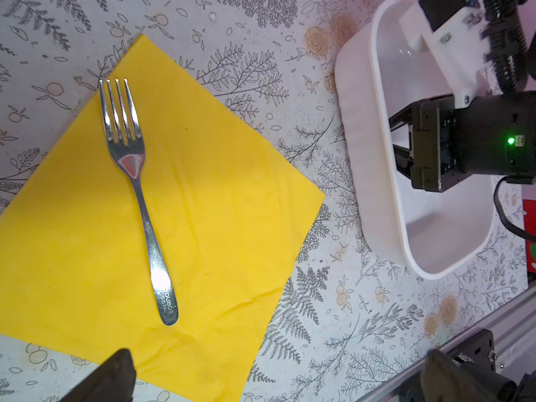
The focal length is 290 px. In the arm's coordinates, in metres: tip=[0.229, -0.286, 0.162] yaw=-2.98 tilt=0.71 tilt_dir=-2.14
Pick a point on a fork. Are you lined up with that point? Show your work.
Fork: at (140, 198)
Going straight down, the gripper lands at: (177, 276)
Error right in the picture: about -0.026 m
Error up in the picture: about 0.056 m
Picture right, in the arm's axes = (cos(yaw), sin(yaw)) = (cos(-2.98), sin(-2.98)) = (-0.987, -0.161)
Picture up, in the arm's axes = (-sin(yaw), cos(yaw)) = (0.161, -0.987)
Move = error right * picture right + error up * picture up = -0.026 * (-0.987, -0.161) + 0.056 * (0.161, -0.987) = (0.035, -0.051) m
Goal = tip + move = (0.229, -0.286) + (0.035, -0.051) = (0.264, -0.337) m
Length of the move = sqrt(0.035^2 + (-0.051)^2) = 0.062 m
Lined up (within 0.02 m)? 0.062 >= 0.02, so no
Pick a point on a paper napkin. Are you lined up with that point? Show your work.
Paper napkin: at (226, 213)
Going straight down, the gripper lands at: (177, 276)
Error right in the picture: about 0.039 m
Error up in the picture: about 0.045 m
Picture right, in the arm's axes = (cos(yaw), sin(yaw)) = (cos(-2.98), sin(-2.98)) = (-0.987, -0.161)
Picture up, in the arm's axes = (-sin(yaw), cos(yaw)) = (0.161, -0.987)
Move = error right * picture right + error up * picture up = 0.039 * (-0.987, -0.161) + 0.045 * (0.161, -0.987) = (-0.031, -0.051) m
Goal = tip + move = (0.229, -0.286) + (-0.031, -0.051) = (0.198, -0.337) m
Length of the move = sqrt((-0.031)^2 + (-0.051)^2) = 0.060 m
Lined up (within 0.02 m)? 0.060 >= 0.02, so no
